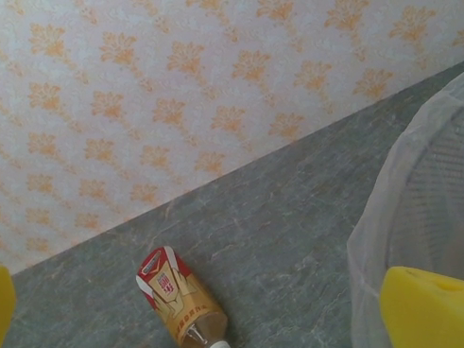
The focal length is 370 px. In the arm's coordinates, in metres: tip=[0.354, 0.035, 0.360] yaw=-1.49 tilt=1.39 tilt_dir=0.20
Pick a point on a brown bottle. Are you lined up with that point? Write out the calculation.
Brown bottle: at (193, 317)
Spot straight below the gripper: below the picture
Offset right in the picture ≈ -0.184 m
Offset up in the picture ≈ 0.156 m
Picture right, in the arm's axes = (cos(yaw), sin(yaw)) = (cos(-1.49), sin(-1.49)) = (0.081, -0.997)
Picture up, in the arm's axes = (-sin(yaw), cos(yaw)) = (0.997, 0.081)
Move = offset right × picture right + offset up × picture up = -0.184 × (0.081, -0.997) + 0.156 × (0.997, 0.081) = (0.141, 0.196) m
New position = tip + move = (0.354, 0.035) + (0.141, 0.196) = (0.495, 0.231) m
Length of the move = √(0.141² + 0.196²) = 0.241 m
Lined up (within 0.02 m)? 0.241 ≥ 0.02, so no
